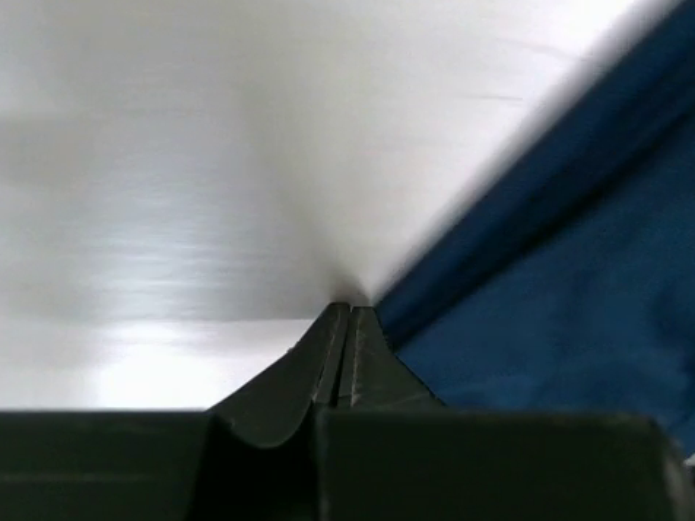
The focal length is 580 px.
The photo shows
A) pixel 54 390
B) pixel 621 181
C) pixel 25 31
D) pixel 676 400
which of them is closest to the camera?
pixel 25 31

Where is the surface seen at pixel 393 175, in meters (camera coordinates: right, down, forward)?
(0.009, -0.016, 0.108)

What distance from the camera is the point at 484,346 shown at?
0.553 ft

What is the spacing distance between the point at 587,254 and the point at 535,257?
0.046 ft

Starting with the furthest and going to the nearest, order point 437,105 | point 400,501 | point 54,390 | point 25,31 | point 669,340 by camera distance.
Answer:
point 669,340
point 54,390
point 437,105
point 25,31
point 400,501

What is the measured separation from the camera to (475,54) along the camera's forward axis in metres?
0.086

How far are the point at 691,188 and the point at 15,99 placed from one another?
12.8 cm

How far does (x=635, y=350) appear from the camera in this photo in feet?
0.632

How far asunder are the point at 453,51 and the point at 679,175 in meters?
0.064

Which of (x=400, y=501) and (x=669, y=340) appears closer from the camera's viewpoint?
(x=400, y=501)

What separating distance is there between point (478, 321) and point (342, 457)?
12.9 centimetres

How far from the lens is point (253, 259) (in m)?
0.125

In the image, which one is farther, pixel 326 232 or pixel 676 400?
pixel 676 400

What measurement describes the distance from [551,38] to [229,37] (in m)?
0.048

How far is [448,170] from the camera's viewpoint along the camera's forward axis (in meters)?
0.108

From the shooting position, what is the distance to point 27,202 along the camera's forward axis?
0.101m

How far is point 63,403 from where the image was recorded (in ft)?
0.581

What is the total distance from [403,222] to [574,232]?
4.0 centimetres

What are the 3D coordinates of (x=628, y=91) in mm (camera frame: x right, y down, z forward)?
(49, -29, 96)

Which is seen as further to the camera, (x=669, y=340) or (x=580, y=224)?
(x=669, y=340)

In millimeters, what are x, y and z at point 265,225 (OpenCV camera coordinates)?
(-16, -7, 115)

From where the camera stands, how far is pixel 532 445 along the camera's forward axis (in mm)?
33

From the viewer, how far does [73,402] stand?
0.177 meters
